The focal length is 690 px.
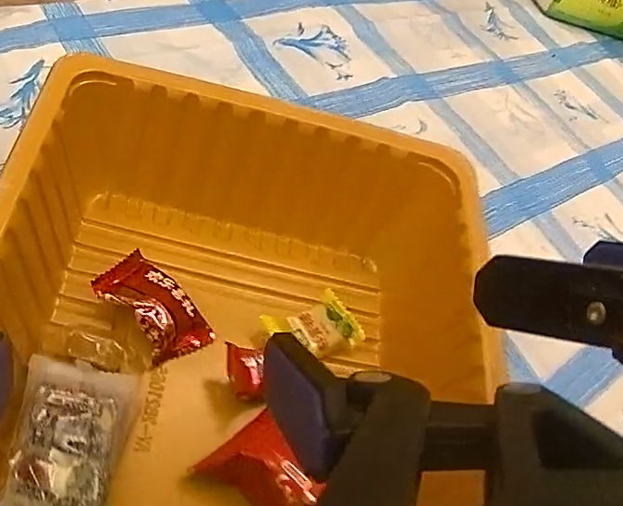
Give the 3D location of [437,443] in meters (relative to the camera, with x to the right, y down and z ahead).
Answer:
(0.019, 0.027, 0.096)

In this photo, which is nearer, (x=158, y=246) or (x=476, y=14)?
(x=158, y=246)

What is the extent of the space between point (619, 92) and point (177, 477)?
1.855 feet

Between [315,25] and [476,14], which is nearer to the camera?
[315,25]

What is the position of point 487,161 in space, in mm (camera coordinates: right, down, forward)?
(125, -61, 472)

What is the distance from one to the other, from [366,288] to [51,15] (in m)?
0.276

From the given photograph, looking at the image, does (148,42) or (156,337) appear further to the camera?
(148,42)

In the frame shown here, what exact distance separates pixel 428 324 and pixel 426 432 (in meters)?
0.226

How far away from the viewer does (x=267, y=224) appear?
1.179 feet

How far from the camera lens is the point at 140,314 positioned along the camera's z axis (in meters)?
0.291

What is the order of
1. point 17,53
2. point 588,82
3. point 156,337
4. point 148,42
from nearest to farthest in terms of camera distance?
point 156,337 → point 17,53 → point 148,42 → point 588,82

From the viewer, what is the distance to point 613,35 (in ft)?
2.335

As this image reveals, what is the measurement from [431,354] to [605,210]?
25.7cm

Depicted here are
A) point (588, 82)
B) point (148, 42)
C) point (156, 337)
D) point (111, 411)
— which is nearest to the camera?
point (111, 411)

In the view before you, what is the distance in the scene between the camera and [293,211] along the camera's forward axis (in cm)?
35.5

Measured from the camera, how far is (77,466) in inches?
9.13

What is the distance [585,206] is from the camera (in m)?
0.481

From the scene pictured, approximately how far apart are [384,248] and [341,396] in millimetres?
265

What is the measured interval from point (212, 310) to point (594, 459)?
25.3cm

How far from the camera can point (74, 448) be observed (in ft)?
0.774

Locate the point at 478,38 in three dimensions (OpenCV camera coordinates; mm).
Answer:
(157, -186, 590)

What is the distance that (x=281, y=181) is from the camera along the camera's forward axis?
344mm

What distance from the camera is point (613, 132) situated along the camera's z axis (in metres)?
0.567
